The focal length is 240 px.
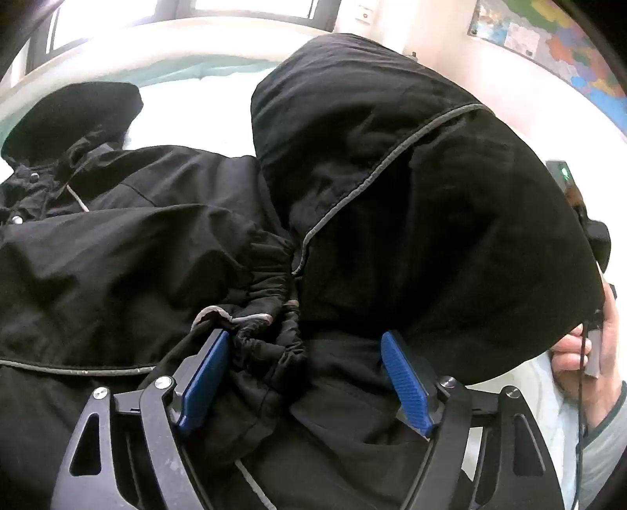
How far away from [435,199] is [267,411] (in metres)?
0.12

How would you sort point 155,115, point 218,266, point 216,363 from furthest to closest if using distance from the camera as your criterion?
point 155,115, point 218,266, point 216,363

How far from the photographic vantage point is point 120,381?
83 mm

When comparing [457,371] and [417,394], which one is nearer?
[417,394]

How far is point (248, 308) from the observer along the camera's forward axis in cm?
11.7

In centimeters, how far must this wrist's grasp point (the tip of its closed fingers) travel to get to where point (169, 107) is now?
46.7

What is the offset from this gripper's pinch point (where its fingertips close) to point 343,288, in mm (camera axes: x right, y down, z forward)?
(19, -24, -7)

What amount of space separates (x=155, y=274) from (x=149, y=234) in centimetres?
2.1

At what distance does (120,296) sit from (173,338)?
35 millimetres

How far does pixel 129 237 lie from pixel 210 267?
0.05 meters

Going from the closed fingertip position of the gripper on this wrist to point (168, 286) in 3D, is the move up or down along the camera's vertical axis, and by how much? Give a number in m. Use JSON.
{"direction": "up", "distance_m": 0.025}

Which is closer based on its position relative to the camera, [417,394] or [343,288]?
[417,394]

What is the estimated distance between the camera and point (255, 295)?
12.3 cm

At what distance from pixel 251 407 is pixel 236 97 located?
52.0 cm

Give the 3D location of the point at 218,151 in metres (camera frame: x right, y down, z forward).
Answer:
(-0.106, -0.137, 0.249)

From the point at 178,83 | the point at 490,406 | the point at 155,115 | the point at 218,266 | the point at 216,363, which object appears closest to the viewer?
the point at 490,406

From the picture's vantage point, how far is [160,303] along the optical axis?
0.348 ft

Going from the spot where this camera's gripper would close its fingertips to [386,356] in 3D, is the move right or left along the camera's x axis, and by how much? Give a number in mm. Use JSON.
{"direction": "right", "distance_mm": 36}

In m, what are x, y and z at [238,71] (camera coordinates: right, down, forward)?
(-0.191, -0.534, 0.482)

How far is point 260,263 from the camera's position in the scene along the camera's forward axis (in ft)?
0.42

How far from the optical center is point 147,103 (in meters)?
0.33

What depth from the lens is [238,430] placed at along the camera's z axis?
8.6cm

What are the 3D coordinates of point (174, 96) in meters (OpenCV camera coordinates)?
(-0.283, -0.364, 0.362)

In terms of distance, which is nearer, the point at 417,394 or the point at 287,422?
the point at 417,394

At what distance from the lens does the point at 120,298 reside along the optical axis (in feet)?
0.31

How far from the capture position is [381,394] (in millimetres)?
108
